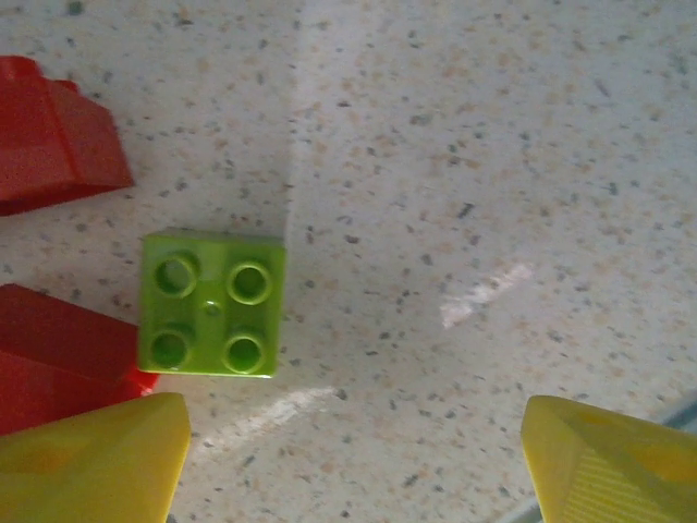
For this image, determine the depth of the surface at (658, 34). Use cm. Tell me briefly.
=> 12.4 cm or so.
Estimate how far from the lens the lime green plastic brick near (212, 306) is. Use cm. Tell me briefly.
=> The camera is 9.5 cm from the lime green plastic brick near (212, 306).
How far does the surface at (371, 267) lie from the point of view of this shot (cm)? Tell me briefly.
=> Depth: 12.1 cm.
